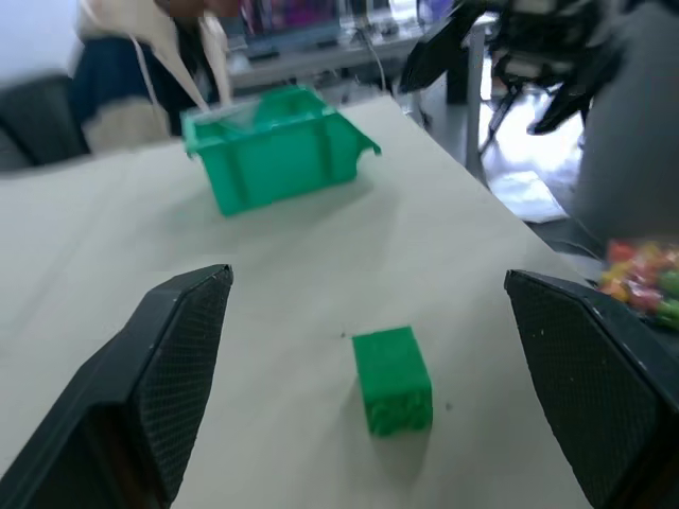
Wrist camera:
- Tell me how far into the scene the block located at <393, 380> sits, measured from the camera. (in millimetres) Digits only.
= 195
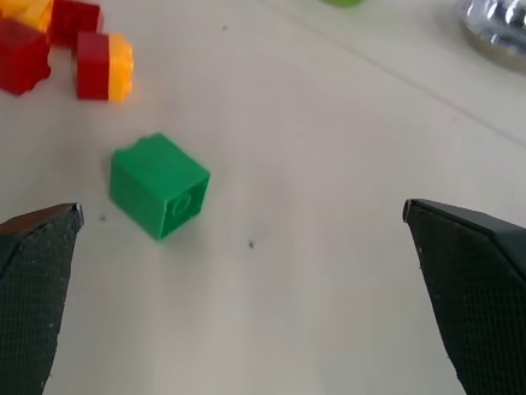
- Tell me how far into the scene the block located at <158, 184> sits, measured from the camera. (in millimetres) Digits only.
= 224
